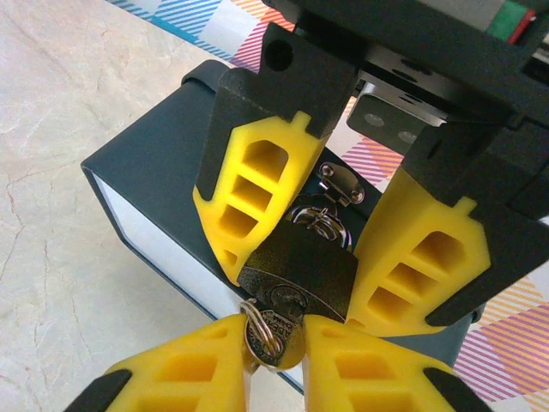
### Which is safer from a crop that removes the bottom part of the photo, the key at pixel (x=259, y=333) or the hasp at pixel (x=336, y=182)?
the hasp

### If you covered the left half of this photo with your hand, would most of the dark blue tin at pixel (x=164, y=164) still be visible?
no

